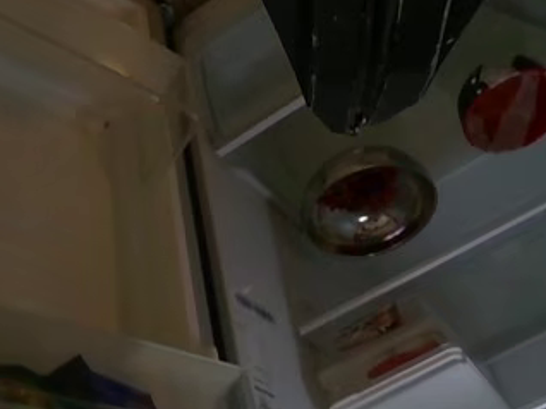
How far apart, point to point, are the surface at (445, 358) and the surface at (376, 384)? (Unit: m) Straight line: 0.07 meters.
Depth reading at the surface at (543, 66)? (Unit: m) Roughly 0.73 meters.
Of the surface at (478, 107) and the surface at (375, 64), which sits deeper in the scene? It would be the surface at (478, 107).
